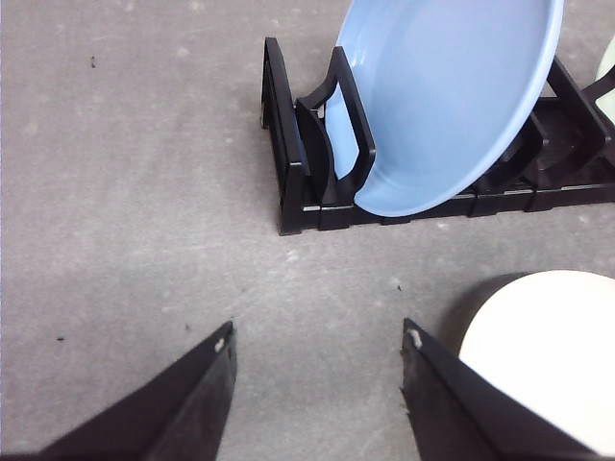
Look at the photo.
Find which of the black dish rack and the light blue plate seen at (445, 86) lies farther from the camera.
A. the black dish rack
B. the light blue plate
A. the black dish rack
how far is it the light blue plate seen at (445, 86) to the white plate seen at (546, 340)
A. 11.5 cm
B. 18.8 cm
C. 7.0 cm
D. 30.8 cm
B. 18.8 cm
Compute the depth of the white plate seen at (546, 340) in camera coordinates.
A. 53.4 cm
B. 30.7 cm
B. 30.7 cm
